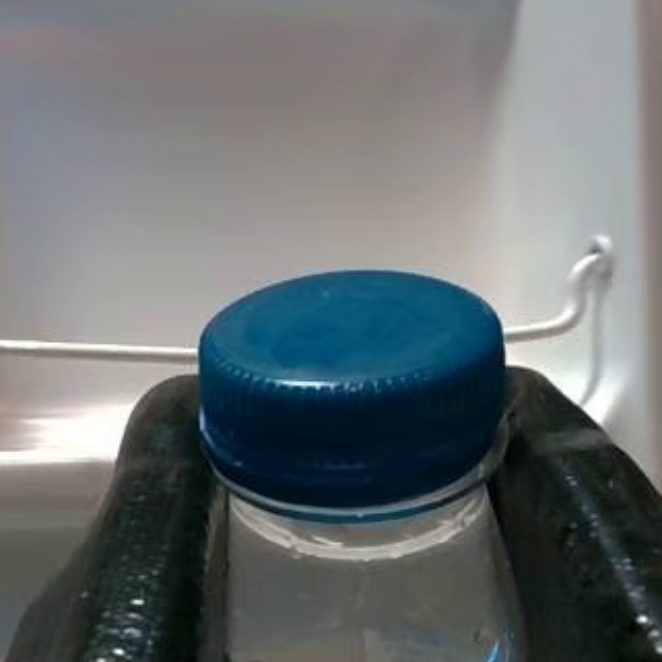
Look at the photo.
1. Please tell me the depth of the blue cap as seen from the camera.
about 0.067 m
2. Measure the width of the blue cap from the image.
about 0.027 m
3. need distance the blue cap seen at (349, 382) to the bottle seen at (304, 361)
about 0.005 m
